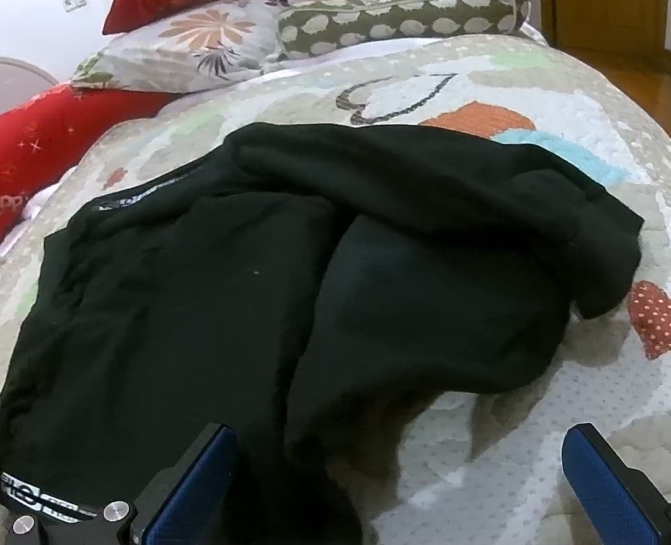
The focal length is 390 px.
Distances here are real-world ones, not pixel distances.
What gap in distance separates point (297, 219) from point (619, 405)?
0.167 metres

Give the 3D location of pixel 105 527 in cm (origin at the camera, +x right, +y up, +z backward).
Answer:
(-5.2, -5.1, -5.8)

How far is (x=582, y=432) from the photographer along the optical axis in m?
0.088

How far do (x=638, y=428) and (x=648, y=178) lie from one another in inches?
7.07

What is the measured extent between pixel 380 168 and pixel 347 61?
425mm

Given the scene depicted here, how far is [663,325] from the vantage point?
12.8 centimetres

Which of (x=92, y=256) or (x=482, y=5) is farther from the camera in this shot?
(x=482, y=5)

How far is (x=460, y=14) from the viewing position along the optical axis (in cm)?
48.6

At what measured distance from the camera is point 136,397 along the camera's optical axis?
0.565 feet

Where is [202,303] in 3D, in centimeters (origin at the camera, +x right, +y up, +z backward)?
(-6.8, -1.4, -18.9)

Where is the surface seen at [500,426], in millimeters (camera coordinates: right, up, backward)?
(60, -56, -125)

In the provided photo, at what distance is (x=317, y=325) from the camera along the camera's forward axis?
14.2 centimetres

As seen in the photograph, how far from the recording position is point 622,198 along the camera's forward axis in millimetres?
185

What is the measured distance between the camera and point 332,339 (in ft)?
0.444

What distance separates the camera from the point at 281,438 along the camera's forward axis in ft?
0.398

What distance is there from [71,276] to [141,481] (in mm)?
226

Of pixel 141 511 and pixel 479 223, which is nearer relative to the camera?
pixel 141 511

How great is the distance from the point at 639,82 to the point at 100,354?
2577 millimetres

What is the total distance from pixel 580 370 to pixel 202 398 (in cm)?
15.7

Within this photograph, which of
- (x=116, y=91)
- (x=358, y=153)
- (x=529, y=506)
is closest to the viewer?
(x=529, y=506)

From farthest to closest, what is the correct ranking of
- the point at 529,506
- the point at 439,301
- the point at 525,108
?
the point at 525,108 → the point at 439,301 → the point at 529,506

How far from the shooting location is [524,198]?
0.490ft
